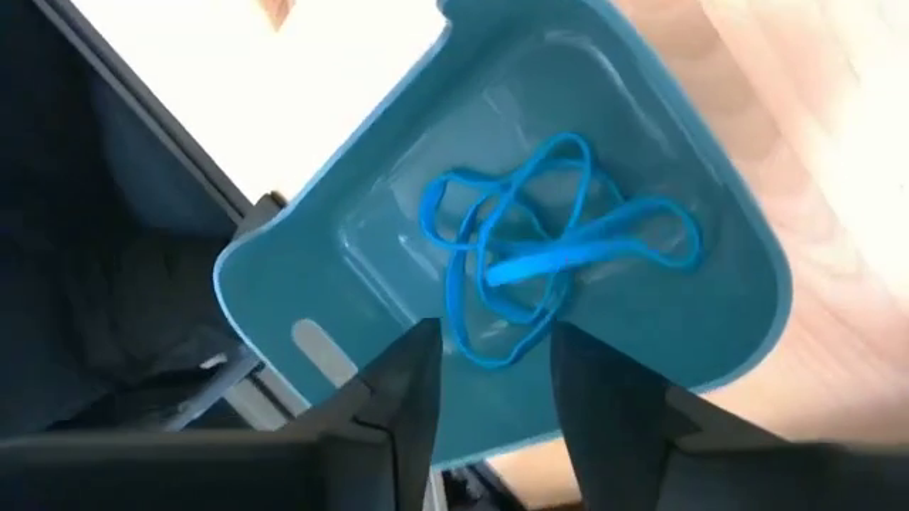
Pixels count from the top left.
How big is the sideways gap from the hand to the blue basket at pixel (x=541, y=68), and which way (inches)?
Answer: Right by 0.6 in.
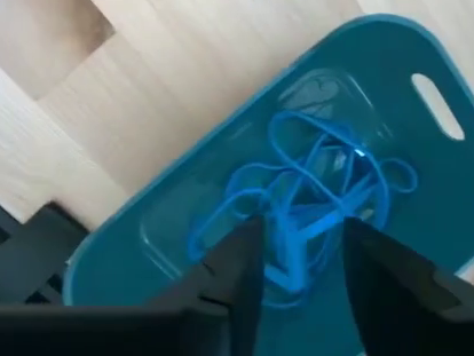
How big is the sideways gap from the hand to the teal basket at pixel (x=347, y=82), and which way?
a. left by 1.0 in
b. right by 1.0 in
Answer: b
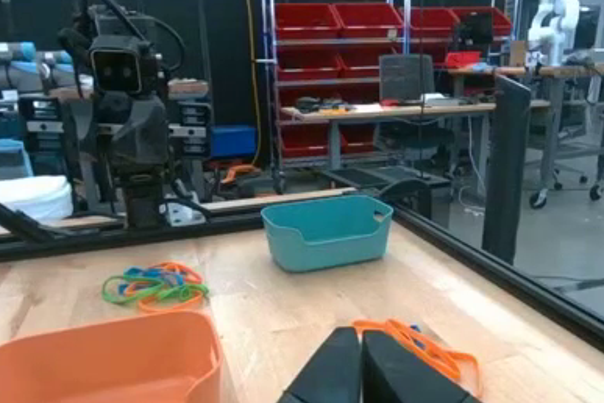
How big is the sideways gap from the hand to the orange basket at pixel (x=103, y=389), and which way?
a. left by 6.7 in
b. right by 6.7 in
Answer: a
